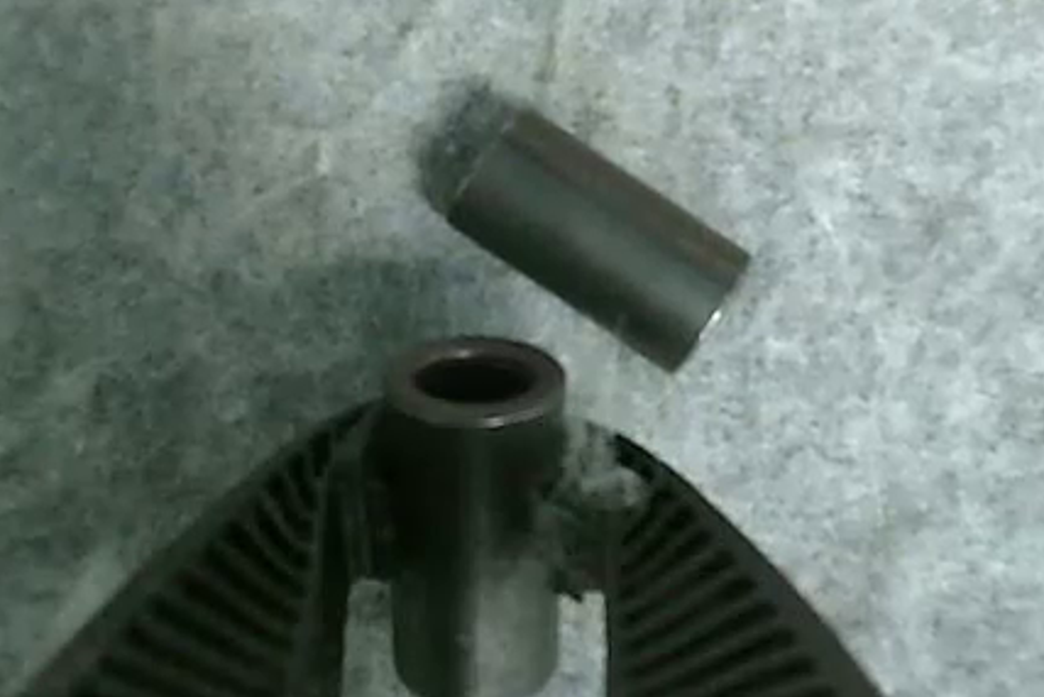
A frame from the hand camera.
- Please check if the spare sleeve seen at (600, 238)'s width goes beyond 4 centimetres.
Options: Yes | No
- No
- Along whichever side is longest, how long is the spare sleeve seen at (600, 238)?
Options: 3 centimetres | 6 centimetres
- 3 centimetres
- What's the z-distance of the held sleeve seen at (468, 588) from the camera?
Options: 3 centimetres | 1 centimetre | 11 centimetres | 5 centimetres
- 11 centimetres
